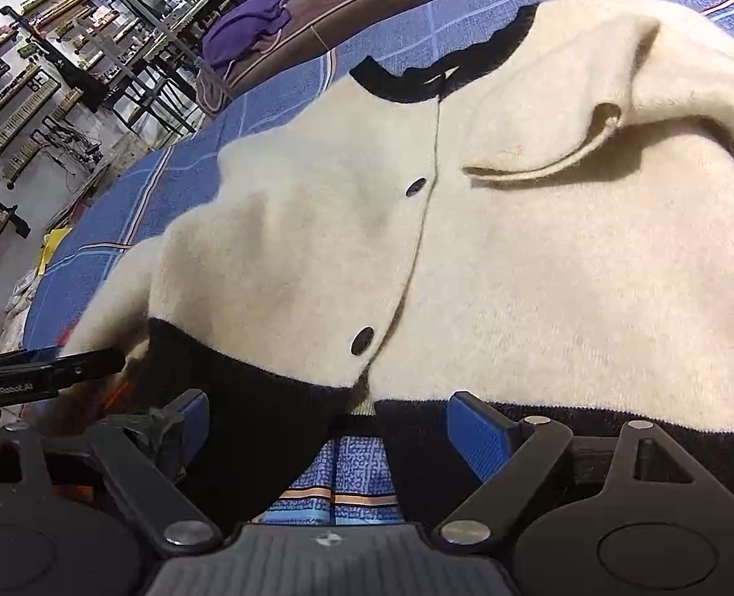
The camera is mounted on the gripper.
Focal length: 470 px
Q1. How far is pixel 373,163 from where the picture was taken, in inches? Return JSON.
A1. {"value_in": 15.4}

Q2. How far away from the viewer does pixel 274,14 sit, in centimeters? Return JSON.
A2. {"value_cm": 98.9}

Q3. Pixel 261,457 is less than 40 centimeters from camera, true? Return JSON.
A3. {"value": true}

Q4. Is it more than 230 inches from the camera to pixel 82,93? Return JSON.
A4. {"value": false}

